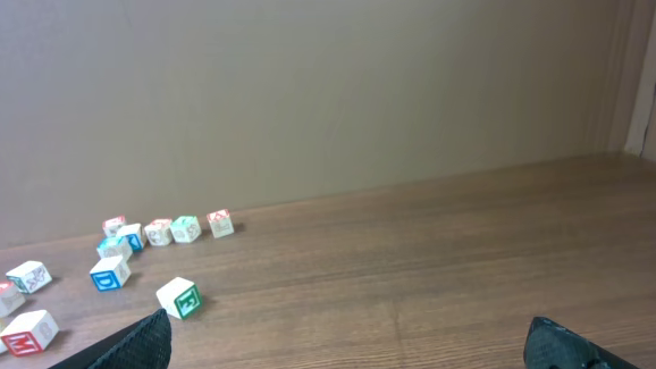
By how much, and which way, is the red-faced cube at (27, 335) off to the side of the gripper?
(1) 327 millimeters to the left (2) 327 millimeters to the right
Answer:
1
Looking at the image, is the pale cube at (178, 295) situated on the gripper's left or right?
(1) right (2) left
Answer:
2
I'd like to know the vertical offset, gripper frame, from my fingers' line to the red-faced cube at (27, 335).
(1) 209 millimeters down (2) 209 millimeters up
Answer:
1
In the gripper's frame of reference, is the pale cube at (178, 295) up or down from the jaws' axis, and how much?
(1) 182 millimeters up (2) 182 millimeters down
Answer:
2
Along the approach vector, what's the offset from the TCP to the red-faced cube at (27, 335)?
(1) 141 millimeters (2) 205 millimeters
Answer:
2
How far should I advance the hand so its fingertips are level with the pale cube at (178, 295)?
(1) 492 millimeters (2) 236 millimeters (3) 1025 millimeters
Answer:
2
